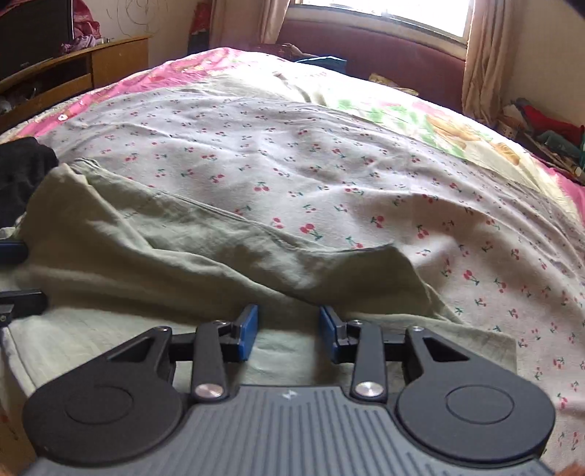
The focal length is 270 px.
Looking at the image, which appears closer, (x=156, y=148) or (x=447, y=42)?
(x=156, y=148)

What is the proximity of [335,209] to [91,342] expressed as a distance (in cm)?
20.8

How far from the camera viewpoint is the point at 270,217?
0.709 feet

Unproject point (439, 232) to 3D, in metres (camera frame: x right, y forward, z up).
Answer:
(0.146, 0.235, 0.013)

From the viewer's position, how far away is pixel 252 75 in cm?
58.7

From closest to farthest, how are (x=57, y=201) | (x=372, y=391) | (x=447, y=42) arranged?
(x=372, y=391) < (x=57, y=201) < (x=447, y=42)

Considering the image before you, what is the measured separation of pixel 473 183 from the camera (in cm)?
32.5

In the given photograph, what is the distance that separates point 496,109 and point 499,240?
189.7cm

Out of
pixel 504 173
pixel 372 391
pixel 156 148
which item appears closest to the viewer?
pixel 372 391

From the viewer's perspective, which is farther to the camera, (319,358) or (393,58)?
(393,58)

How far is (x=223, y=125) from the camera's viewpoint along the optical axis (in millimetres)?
356

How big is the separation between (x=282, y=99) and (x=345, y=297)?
0.404 metres

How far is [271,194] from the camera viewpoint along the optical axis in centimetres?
23.9

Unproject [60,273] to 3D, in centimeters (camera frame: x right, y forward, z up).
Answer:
(-13.6, 11.9, -1.6)

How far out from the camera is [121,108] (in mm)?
368

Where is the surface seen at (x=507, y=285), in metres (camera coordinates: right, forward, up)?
(0.206, 0.194, -0.037)

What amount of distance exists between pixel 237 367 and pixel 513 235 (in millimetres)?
297

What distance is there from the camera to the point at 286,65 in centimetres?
83.0

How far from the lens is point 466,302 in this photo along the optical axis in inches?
7.22

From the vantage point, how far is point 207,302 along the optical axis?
5.36 inches

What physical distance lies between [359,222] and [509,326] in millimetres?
166

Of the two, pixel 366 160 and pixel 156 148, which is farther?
pixel 366 160

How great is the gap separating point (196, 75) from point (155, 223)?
62.5 centimetres
